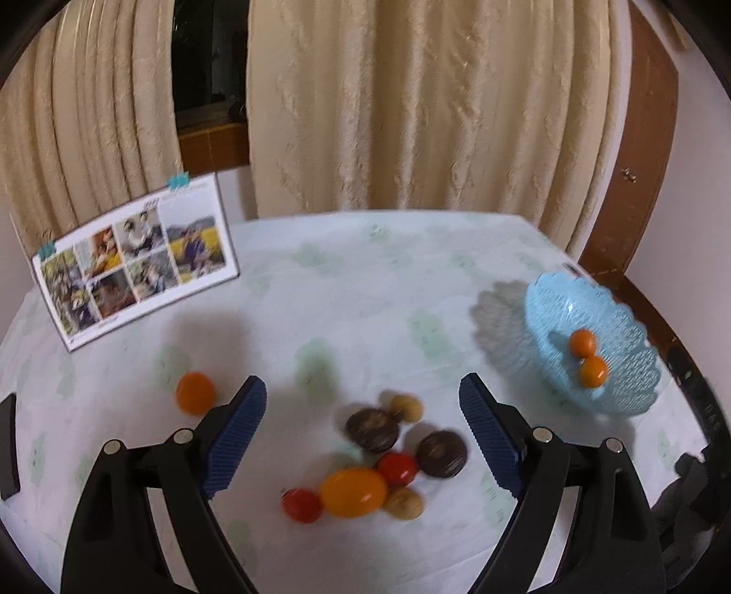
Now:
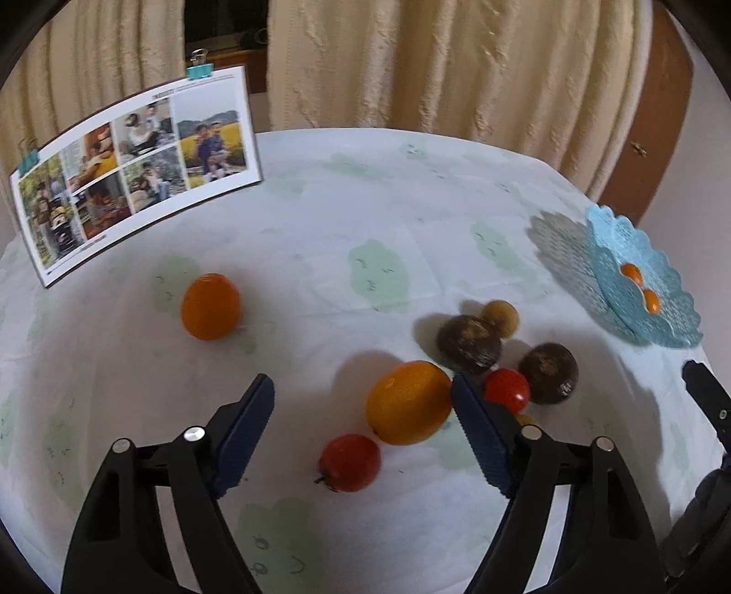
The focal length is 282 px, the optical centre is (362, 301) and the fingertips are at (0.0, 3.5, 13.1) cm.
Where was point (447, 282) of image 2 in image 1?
[373, 375]
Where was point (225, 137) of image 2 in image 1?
[206, 239]
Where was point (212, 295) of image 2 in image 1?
[196, 387]
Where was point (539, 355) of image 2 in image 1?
[431, 441]
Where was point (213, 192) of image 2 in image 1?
[200, 285]
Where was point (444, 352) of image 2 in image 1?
[351, 438]
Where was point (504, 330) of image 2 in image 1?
[405, 419]
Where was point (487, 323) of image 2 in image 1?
[390, 414]
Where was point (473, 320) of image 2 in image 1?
[376, 412]
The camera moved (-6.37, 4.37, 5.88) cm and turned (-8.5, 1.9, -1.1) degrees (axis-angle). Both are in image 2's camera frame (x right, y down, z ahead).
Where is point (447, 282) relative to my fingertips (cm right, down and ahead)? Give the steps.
Same point in image 1: (373, 375)
Lens distortion: small
With the camera's turn undone = (373, 375) rotated by (8.5, -1.9, 1.1) degrees = (362, 332)
Disparity in x = 362 - 447 = -85 px
Pixels from centre = 362 - 362 = 0 px
Depth = (focal length × move right - pixels from centre × move ahead) / disparity = (282 × (-6.37) - 0 × 5.88) / (-85) = (-1796.34 - 0) / (-85) = -1796.34 / (-85) = 21.1 cm
Right of the camera ≈ 6.7 cm
Down from the camera ≈ -1.5 cm
Offset = (right, down, depth) - fingertips = (6.7, -1.5, 21.1) - (0.0, 3.5, 13.1) = (6.7, -5.0, 8.0) cm
Between the fingers? no
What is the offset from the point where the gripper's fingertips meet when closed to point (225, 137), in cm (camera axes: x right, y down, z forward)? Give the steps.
Same point in image 1: (206, 239)
Lens distortion: too large to triangulate
Depth ≈ 22.8 cm
Right of the camera ≈ -14.1 cm
Down from the camera ≈ -16.9 cm
Offset = (right, down, depth) - fingertips = (-14.1, -16.9, 22.8) - (0.0, 3.5, 13.1) = (-14.1, -20.4, 9.7) cm
Between the fingers? no
